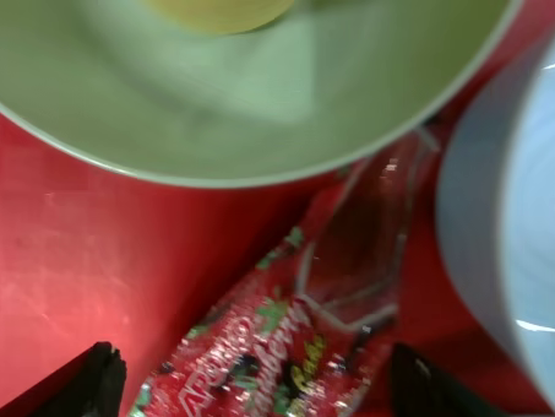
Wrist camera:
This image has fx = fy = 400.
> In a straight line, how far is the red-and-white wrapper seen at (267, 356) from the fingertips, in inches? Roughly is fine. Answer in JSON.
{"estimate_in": 1}
